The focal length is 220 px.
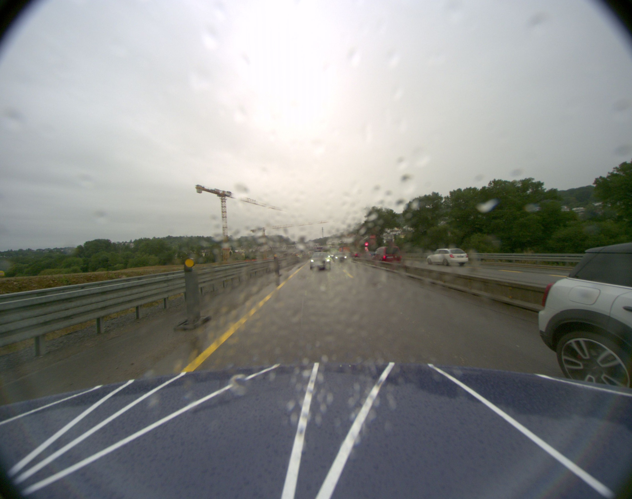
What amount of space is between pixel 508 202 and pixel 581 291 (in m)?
92.8

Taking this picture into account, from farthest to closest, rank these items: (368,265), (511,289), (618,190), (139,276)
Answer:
1. (618,190)
2. (368,265)
3. (139,276)
4. (511,289)

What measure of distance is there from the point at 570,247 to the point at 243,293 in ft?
292

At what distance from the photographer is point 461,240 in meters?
77.3

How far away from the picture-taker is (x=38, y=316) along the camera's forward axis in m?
3.66

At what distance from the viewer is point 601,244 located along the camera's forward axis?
181 ft

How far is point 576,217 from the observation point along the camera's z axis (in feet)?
238

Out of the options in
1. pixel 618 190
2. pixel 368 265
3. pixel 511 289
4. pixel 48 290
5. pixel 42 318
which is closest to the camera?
pixel 511 289

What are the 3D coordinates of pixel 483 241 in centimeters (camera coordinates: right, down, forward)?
(5317, -342, 7098)

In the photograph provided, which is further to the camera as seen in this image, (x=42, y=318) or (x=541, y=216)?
(x=541, y=216)

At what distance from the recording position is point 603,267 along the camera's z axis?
2.16 meters

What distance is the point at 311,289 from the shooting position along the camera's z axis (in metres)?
9.50

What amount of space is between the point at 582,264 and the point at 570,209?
11036 cm

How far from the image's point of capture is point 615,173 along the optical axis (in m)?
65.3

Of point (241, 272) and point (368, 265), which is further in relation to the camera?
point (368, 265)

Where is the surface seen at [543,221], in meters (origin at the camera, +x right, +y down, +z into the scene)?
(74.79, -10.18, 73.24)

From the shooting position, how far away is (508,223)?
240 ft

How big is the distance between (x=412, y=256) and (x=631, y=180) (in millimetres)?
73076

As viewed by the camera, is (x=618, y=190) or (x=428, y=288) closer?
(x=428, y=288)

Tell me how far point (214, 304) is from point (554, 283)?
8.19 m

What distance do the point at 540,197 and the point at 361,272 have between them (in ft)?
325

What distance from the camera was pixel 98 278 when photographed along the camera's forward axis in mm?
12413

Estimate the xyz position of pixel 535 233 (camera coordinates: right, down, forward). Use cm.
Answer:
(6955, -599, 7063)
